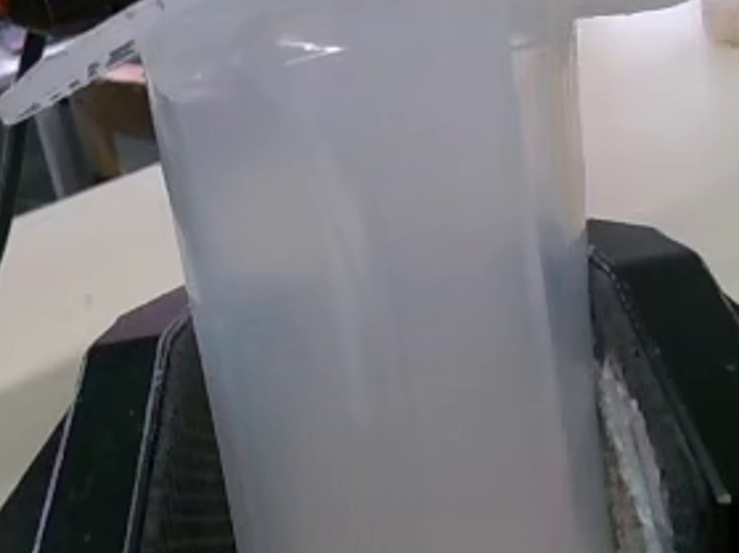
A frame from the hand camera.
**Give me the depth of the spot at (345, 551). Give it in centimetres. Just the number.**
8

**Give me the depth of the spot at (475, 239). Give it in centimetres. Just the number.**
8

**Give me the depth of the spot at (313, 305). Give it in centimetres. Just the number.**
8

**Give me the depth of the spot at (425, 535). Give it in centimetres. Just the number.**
8

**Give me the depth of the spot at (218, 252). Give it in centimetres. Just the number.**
8

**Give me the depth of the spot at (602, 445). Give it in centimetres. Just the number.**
8

